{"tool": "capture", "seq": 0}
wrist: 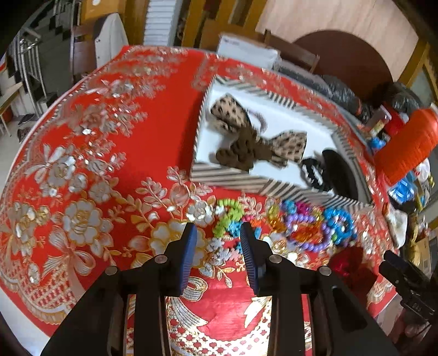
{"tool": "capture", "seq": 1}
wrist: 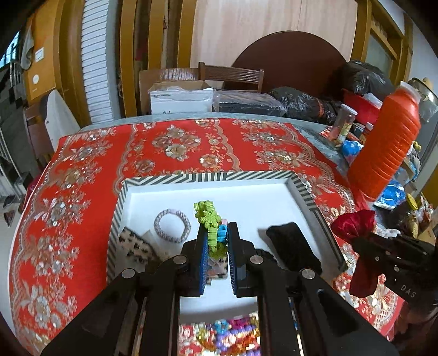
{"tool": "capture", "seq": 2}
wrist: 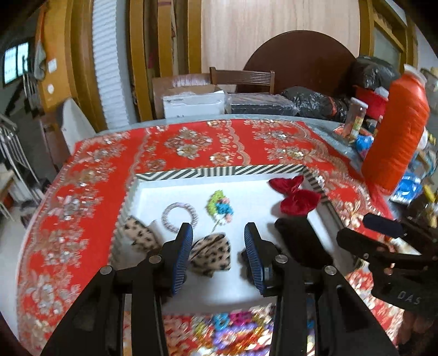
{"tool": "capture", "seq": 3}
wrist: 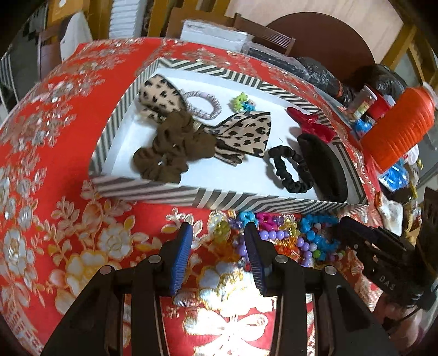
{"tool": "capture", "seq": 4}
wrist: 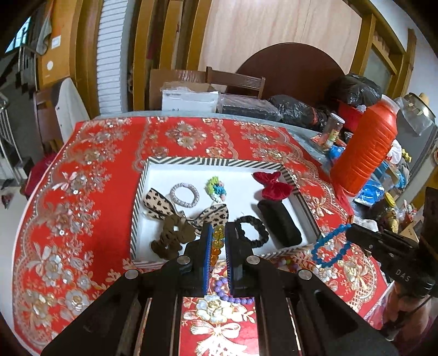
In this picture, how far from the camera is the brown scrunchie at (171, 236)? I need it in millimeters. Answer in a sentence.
Measured from the camera, the brown scrunchie at (171, 236) is 223 mm away.
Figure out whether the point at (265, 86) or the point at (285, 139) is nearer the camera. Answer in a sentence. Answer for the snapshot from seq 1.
Between the point at (285, 139) and the point at (265, 86), the lens is nearest to the point at (285, 139).
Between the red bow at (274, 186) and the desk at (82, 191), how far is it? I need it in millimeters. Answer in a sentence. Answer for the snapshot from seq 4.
As the crow flies, the desk at (82, 191) to the red bow at (274, 186) is 433 mm.
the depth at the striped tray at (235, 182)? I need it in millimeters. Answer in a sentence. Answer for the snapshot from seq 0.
The distance between the lens and the striped tray at (235, 182) is 177 mm.
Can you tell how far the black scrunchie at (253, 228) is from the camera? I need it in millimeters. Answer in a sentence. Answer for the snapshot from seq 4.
The black scrunchie at (253, 228) appears at a camera distance of 301 mm.
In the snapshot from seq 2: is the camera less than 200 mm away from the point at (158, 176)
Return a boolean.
False
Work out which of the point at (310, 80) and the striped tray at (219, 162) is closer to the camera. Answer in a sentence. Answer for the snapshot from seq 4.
When the point at (310, 80) and the striped tray at (219, 162) are compared by distance to the camera, the closer is the striped tray at (219, 162).
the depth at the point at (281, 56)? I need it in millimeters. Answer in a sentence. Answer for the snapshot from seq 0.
Along the camera's viewing axis, the point at (281, 56) is 896 mm out.
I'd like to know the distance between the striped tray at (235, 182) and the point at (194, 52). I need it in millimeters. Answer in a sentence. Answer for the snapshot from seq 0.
Measured in 3D, the distance from the striped tray at (235, 182) to the point at (194, 52) is 517 mm.
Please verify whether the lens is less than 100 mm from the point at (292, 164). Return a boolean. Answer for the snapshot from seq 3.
False
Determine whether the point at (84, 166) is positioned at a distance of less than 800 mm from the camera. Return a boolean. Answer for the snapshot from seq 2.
True
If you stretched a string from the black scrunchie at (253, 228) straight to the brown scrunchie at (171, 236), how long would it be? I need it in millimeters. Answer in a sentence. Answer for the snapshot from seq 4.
Measured in 3D, the distance from the black scrunchie at (253, 228) to the brown scrunchie at (171, 236) is 153 mm.
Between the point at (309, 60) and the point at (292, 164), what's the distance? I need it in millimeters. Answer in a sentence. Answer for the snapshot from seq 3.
The straight-line distance between the point at (309, 60) and the point at (292, 164) is 870 mm.
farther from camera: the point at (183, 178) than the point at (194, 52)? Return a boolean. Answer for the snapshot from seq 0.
False
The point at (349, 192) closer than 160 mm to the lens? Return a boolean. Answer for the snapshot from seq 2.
False
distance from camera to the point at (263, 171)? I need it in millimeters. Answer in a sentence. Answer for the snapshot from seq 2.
Judging by eye, the point at (263, 171) is 310 mm from the camera.
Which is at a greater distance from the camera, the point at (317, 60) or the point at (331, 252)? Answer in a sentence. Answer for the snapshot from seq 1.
Of the point at (317, 60) and the point at (331, 252), the more remote from the camera is the point at (317, 60).
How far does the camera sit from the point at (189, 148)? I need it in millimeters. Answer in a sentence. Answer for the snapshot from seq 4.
In camera coordinates, the point at (189, 148) has a depth of 451 mm.
